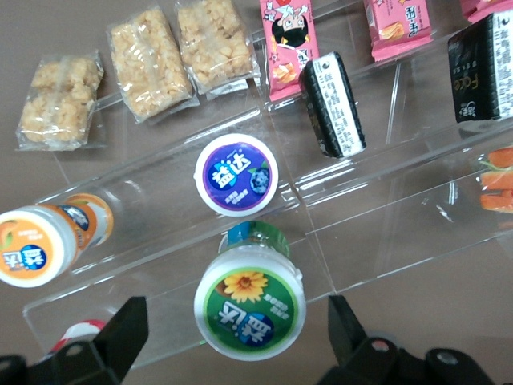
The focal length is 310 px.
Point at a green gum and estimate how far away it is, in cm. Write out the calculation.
Position in the image: (248, 301)
Edges: (206, 269), (305, 319)
Span in the image = sqrt((305 - 206)^2 + (319 - 269)^2) = 111 px
True span ≈ 5.3 cm
Depth = focal length * true span / span in the image = 310 * 5.3 / 111 = 14.8 cm
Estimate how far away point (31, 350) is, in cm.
40.3
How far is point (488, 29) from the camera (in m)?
0.215
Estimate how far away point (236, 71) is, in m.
0.304
